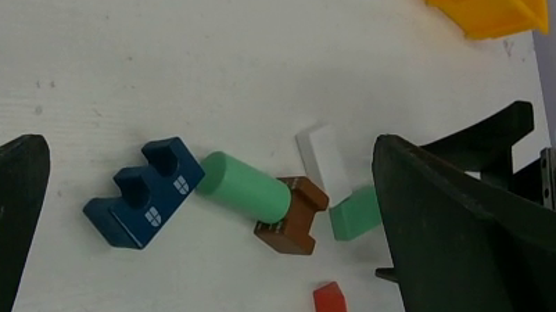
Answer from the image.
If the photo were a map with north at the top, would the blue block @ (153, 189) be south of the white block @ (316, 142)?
yes

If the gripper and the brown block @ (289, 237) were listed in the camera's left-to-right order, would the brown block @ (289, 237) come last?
yes

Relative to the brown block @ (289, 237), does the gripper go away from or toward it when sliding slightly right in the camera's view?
toward

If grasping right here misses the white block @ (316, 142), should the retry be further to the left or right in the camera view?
right

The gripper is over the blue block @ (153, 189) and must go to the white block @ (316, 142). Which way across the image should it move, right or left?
right

